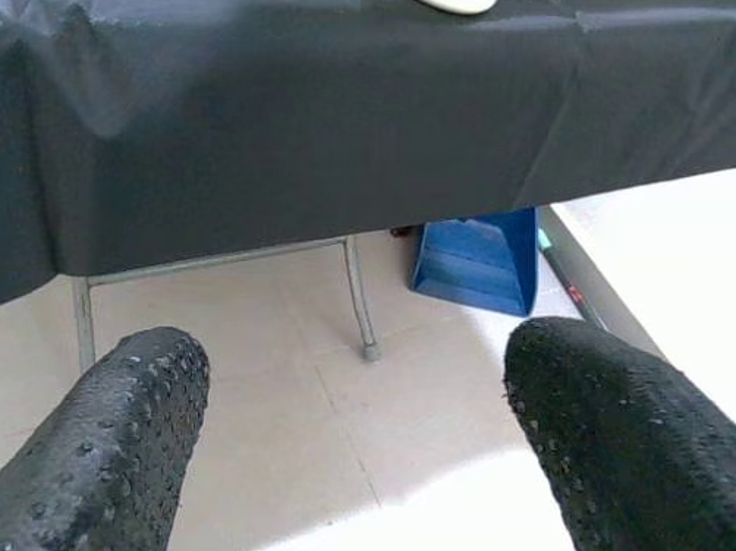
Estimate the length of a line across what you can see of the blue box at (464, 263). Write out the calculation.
Actual span ~ 23.3 cm
Edge pixels: (412, 263), (537, 263)
Span in the image = 537 - 412 = 125 px
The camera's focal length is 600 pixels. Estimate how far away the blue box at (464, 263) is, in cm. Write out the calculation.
Distance = focal length * actual span / span in the image = 600 * 23.3 / 125 = 111.8 cm
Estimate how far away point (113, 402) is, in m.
0.071
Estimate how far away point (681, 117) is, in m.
0.380
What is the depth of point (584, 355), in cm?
8.3
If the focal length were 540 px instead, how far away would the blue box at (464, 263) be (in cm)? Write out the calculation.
Distance = focal length * actual span / span in the image = 540 * 23.3 / 125 = 100.7 cm
